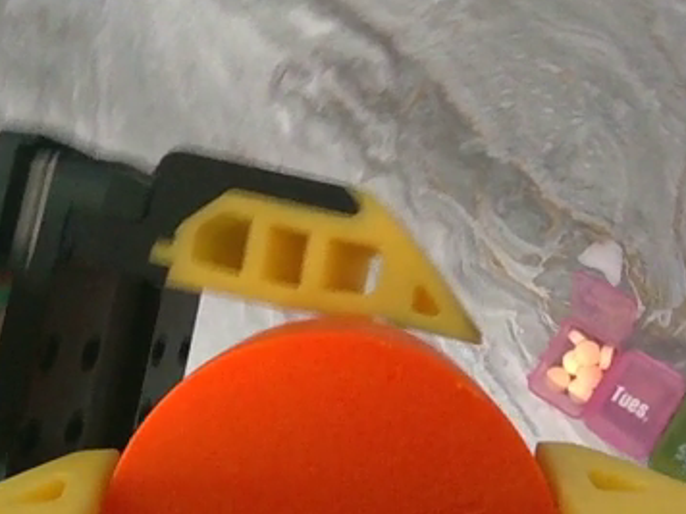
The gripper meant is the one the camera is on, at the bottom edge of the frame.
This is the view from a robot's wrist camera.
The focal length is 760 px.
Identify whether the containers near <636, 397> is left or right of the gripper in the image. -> Right
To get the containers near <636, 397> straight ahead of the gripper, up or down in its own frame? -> Down
